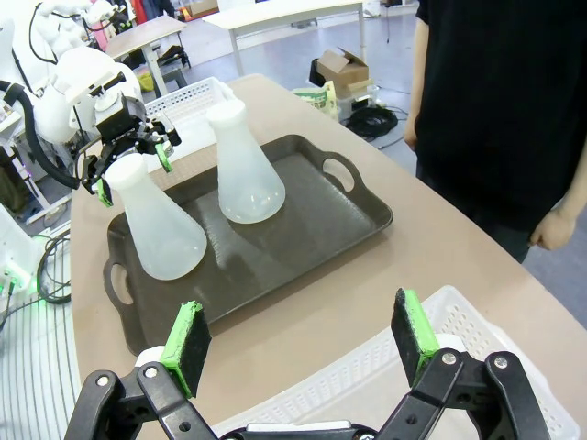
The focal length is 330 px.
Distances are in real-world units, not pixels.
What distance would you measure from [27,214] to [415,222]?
9.813ft

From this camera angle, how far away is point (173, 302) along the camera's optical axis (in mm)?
422

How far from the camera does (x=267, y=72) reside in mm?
3223

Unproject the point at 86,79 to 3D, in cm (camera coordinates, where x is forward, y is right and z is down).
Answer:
(36.1, -28.6, -20.5)

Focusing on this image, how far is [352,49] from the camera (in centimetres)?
344.3

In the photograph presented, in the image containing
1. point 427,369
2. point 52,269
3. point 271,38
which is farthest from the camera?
point 271,38

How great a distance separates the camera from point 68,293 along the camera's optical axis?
2.082ft

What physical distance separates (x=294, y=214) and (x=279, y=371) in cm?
23.8

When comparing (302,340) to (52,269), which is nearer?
(302,340)

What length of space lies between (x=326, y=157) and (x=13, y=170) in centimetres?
279.5

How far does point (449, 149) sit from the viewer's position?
1.801ft

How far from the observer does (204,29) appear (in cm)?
537.4

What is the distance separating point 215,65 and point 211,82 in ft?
11.156

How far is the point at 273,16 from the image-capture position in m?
1.563

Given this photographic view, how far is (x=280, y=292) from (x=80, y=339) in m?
0.310

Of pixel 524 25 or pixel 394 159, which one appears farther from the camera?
pixel 394 159

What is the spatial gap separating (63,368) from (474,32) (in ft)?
3.112

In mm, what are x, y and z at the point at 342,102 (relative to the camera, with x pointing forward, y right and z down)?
(2140, 328, -860)

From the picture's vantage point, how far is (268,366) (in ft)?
1.150

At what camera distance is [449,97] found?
493 millimetres

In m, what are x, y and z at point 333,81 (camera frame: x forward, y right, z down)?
(2.142, 0.270, -1.021)

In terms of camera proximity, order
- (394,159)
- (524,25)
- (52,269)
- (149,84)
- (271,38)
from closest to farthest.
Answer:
(524,25), (52,269), (394,159), (149,84), (271,38)

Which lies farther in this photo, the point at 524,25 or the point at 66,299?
the point at 66,299
